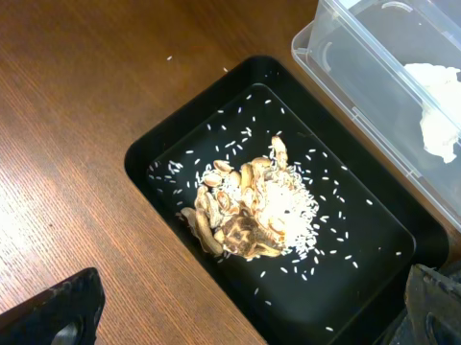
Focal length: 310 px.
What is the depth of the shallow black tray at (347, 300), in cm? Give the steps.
True size: about 28.9 cm
Edge pixels: (182, 107), (390, 321)
Size in pixels = sqrt((390 - 182)^2 + (321 - 107)^2) = 298 px
Depth = focal length * true size / size in pixels = 310 * 28.9 / 298 = 30.1 cm
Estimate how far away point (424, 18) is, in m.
0.394
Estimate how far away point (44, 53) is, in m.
0.354
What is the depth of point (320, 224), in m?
0.321
